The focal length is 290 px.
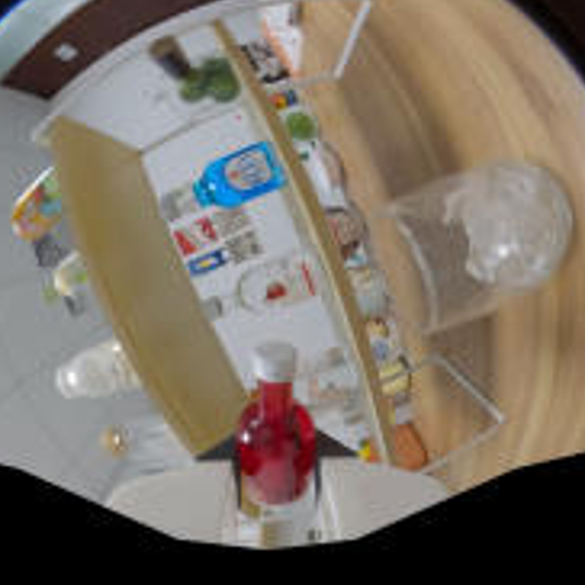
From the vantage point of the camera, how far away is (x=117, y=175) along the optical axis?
24.7 centimetres

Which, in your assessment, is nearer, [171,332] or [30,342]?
[171,332]

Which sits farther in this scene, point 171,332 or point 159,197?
point 159,197

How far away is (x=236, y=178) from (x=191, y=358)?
198mm

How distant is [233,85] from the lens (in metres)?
0.164

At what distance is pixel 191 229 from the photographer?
193.6cm

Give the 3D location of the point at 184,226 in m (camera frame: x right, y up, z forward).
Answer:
(-0.788, 0.494, 1.935)

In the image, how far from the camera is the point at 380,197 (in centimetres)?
43.7

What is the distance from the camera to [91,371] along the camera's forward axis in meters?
0.209

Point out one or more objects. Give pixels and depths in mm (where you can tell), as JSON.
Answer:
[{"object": "blue bottle", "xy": [239, 175], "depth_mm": 179}, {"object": "clear glass cup", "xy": [470, 249]}, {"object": "red-and-white label", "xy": [274, 290], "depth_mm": 201}]

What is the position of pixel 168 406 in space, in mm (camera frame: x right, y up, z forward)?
(-102, -96, 205)

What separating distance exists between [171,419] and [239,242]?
6.059ft

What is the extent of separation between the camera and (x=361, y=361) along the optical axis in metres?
0.200

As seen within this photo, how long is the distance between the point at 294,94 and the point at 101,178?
0.513m

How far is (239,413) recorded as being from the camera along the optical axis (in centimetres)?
35.4

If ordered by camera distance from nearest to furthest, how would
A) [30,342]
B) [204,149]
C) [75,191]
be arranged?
1. [75,191]
2. [30,342]
3. [204,149]

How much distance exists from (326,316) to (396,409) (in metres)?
1.407

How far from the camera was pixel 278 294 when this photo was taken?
0.202 meters
